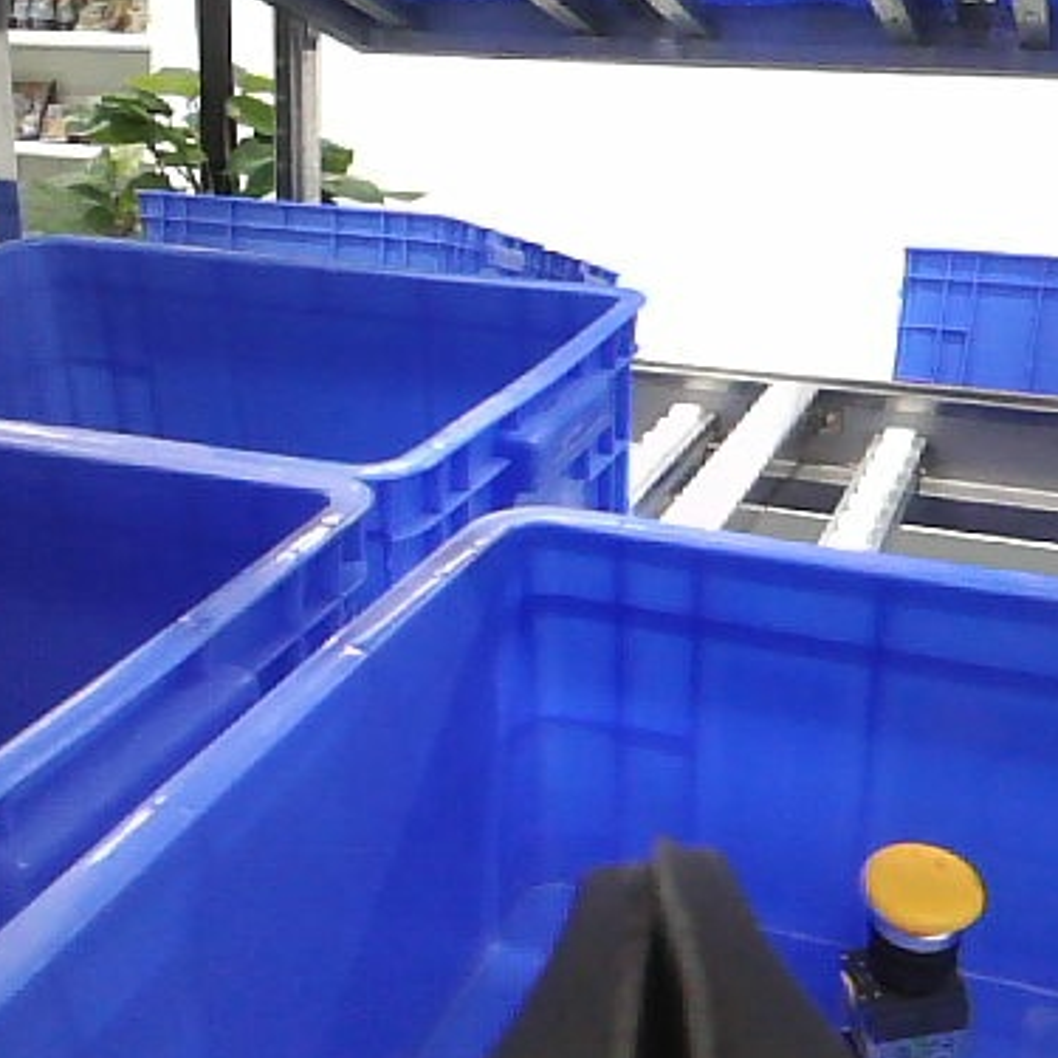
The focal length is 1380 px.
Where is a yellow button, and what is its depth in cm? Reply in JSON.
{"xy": [923, 890], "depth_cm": 41.0}
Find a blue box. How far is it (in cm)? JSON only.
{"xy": [991, 320], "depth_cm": 112.1}
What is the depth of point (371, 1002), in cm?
41.0
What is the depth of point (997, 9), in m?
1.395
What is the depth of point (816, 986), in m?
0.476
